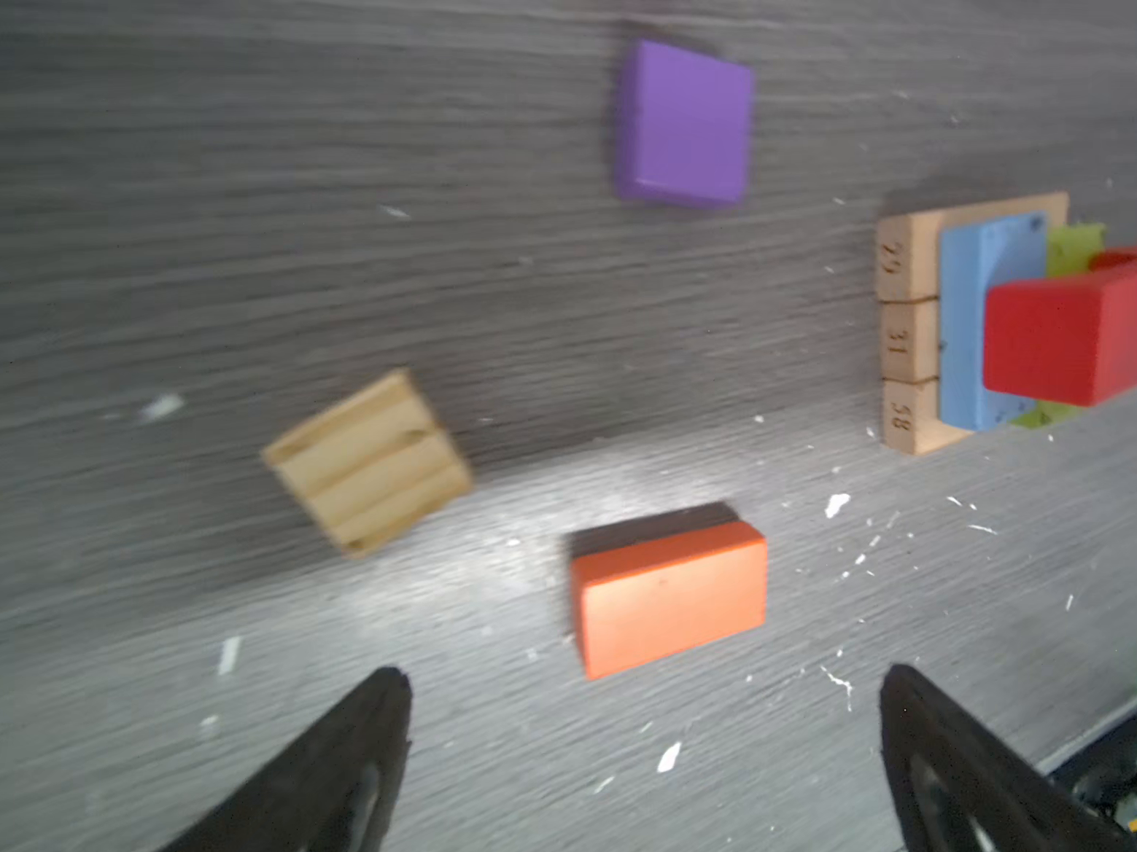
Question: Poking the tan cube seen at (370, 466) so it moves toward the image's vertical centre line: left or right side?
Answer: left

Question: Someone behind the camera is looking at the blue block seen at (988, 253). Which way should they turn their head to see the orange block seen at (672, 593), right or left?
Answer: left

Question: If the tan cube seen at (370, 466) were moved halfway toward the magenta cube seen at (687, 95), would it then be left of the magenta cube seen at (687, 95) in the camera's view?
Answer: yes

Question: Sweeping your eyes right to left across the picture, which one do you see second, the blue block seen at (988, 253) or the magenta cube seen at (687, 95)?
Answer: the magenta cube

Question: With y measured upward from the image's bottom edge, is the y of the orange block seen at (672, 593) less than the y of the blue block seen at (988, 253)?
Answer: yes

